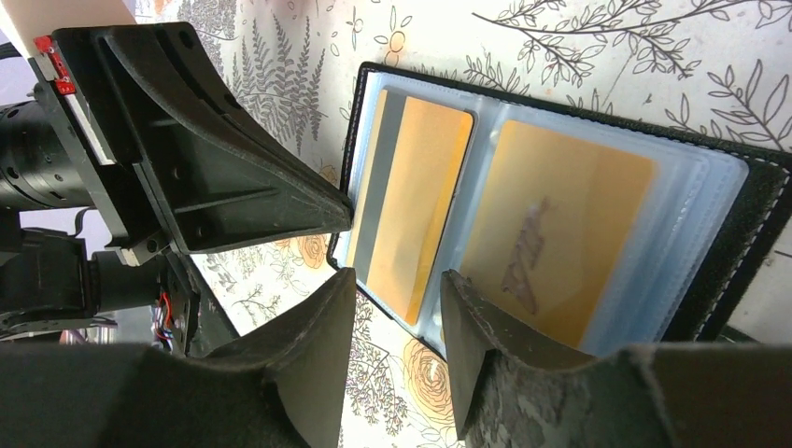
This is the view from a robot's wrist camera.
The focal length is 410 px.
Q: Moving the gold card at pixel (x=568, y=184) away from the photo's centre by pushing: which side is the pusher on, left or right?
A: left
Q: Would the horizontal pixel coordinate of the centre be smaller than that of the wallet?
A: yes
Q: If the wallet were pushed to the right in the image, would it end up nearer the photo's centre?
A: no
